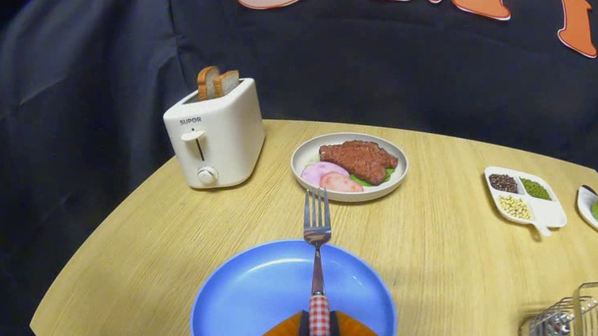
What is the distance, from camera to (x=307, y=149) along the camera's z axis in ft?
1.677

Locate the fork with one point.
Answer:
(317, 244)

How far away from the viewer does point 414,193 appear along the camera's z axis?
0.398 m

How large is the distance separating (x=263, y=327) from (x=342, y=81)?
0.676 metres

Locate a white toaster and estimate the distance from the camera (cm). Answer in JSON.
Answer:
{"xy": [215, 135], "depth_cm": 38.5}

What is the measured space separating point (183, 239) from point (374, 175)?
31.9cm

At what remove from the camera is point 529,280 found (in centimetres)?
20.7

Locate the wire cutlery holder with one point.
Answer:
(565, 333)

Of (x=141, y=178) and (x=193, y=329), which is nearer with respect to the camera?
(x=193, y=329)

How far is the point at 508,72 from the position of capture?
1.521 feet

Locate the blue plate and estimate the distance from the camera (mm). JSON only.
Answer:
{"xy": [250, 292], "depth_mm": 255}

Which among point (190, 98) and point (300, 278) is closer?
point (300, 278)

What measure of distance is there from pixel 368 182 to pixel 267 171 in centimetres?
18.8

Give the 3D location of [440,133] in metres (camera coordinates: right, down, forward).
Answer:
(0.383, -0.122, 0.655)

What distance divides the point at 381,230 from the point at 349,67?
1.716ft

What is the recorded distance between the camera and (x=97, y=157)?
27.48 inches

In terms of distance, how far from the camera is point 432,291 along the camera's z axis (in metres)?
0.237

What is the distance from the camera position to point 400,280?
0.259 meters

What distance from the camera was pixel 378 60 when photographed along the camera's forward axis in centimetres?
61.3

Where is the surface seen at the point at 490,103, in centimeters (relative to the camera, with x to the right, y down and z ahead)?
(48.2, -21.6, 53.9)

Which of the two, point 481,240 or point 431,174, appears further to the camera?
point 431,174
